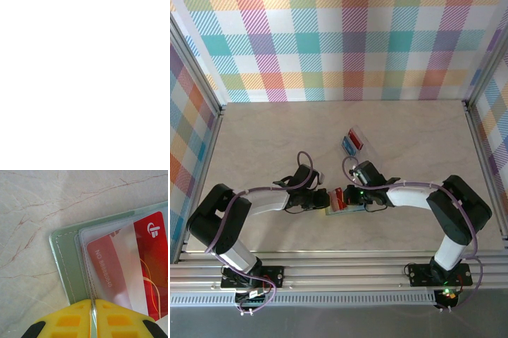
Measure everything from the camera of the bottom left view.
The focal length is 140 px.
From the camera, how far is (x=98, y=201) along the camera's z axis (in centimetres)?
8.9

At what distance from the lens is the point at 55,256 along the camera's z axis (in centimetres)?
7.9

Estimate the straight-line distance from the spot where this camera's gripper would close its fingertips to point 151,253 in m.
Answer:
0.054

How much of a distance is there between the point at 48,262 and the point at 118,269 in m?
0.044

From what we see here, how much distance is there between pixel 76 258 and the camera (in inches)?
3.20

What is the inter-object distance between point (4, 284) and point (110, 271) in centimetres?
6.0

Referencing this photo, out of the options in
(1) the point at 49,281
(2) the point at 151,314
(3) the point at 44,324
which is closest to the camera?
(3) the point at 44,324

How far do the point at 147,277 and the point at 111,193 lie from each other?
6.5cm

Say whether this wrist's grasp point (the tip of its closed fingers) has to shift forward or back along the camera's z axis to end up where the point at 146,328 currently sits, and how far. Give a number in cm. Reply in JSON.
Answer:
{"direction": "back", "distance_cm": 3.8}

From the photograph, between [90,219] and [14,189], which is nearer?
[14,189]

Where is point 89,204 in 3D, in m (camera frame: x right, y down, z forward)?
(0.003, -0.031, 0.086)

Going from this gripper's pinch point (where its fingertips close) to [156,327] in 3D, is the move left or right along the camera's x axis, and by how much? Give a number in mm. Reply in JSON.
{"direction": "right", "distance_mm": 24}

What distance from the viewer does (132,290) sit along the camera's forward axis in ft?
0.313

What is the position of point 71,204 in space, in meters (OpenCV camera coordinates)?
(-0.007, -0.029, 0.081)

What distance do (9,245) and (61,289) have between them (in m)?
0.039

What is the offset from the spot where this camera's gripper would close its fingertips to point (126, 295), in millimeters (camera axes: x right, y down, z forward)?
(23, -7, 2)

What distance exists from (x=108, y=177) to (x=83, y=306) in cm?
8.3

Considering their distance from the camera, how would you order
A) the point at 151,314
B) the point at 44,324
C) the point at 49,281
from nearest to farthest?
the point at 44,324 < the point at 49,281 < the point at 151,314

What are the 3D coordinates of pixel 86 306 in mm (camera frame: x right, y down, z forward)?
(2, 30, 77)

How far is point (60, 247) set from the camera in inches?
3.07

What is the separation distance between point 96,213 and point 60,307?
0.064m

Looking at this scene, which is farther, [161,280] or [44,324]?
[161,280]

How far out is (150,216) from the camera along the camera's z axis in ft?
0.286

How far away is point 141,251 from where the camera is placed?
91 millimetres

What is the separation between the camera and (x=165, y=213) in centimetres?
10.7

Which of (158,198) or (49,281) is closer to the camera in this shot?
(49,281)

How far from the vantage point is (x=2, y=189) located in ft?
0.215
